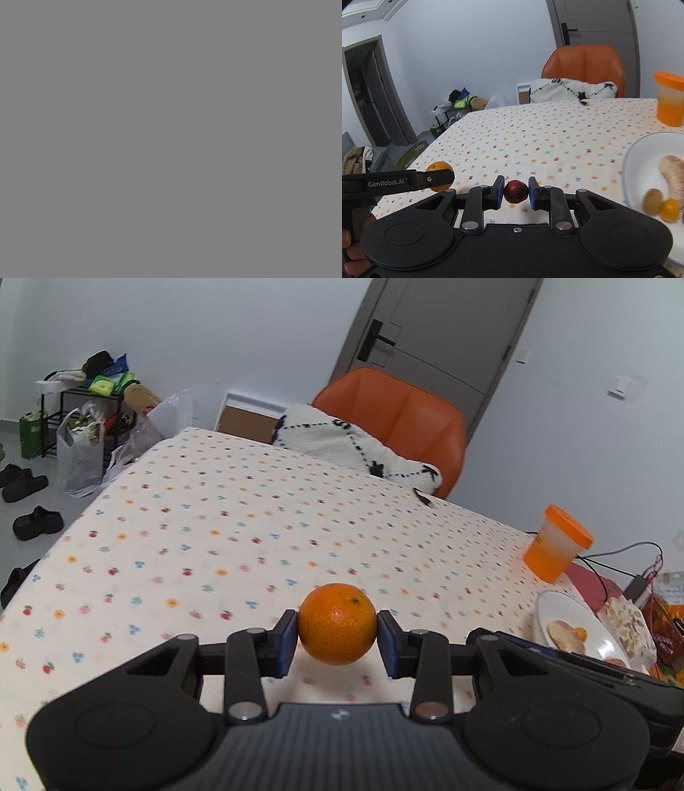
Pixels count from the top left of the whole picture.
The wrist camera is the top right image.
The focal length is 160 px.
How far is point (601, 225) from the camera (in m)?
0.05
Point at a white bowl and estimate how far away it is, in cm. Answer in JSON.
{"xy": [641, 153], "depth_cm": 16.4}
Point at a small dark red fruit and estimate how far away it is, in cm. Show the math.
Pixel: (515, 191)
Endpoints: (515, 179), (515, 204)
Span in pixels = 204 - 179 = 25 px
Actual span ≈ 1.9 cm
Distance from the camera = focal length × actual span / span in pixels = 160 × 1.9 / 25 = 12.2 cm
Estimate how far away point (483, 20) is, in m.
1.30
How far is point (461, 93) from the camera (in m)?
1.75
